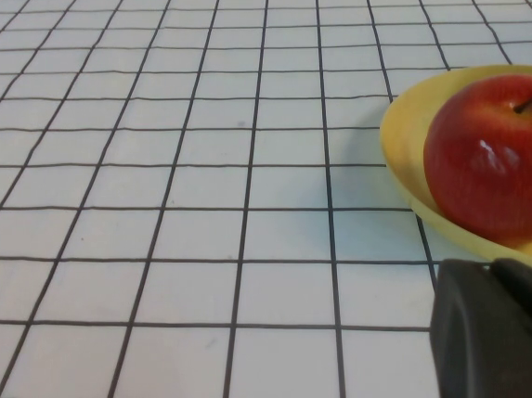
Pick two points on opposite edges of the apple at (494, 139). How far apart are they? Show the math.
Real size ≈ 7.9 cm
Endpoints: (494, 76), (494, 240)
Size in the image = 240 − 76 = 164 px
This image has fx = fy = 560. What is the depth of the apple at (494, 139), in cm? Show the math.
Depth = focal length × real size ÷ size in the image = 560 × 7.9 ÷ 164 = 27.0 cm
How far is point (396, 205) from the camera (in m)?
0.317
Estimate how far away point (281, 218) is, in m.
0.314
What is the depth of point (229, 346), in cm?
25.3
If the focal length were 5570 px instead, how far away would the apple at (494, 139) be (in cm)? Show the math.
Depth = focal length × real size ÷ size in the image = 5570 × 7.9 ÷ 164 = 268.3 cm
